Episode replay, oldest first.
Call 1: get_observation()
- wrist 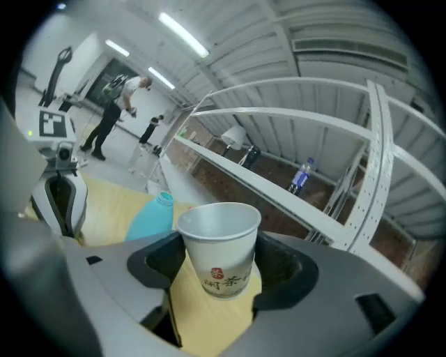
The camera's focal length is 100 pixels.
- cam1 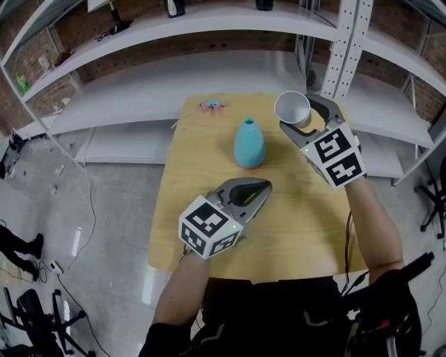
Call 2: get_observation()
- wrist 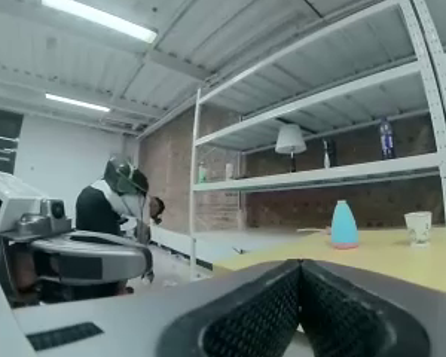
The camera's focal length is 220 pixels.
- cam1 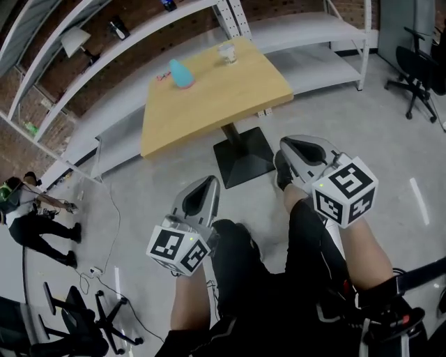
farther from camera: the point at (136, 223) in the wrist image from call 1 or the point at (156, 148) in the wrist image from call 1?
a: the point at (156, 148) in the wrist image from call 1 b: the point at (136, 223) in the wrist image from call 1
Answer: a
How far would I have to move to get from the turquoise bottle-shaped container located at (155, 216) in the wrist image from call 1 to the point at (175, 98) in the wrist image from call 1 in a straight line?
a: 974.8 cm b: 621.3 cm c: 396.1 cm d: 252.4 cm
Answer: b
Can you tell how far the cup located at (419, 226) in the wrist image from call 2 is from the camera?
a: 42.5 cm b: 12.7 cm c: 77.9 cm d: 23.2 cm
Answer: a
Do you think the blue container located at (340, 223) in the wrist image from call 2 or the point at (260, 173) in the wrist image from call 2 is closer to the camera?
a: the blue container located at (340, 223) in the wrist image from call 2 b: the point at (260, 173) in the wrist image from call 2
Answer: a
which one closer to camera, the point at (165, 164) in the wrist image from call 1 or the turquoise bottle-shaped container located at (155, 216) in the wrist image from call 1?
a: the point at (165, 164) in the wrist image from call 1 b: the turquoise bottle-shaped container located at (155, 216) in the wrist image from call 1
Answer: b
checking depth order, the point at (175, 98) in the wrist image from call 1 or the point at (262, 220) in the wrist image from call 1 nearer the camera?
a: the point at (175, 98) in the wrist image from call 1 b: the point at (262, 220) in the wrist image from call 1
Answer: b
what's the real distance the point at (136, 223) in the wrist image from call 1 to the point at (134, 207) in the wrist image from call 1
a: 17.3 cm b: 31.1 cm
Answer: a
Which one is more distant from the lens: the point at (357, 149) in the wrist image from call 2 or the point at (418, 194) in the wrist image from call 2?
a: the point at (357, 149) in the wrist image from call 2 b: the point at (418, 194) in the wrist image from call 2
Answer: a
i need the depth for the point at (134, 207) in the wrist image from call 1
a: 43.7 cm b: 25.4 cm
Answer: b
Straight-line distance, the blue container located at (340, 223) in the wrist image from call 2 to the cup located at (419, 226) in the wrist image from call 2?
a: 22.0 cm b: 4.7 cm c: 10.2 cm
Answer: a
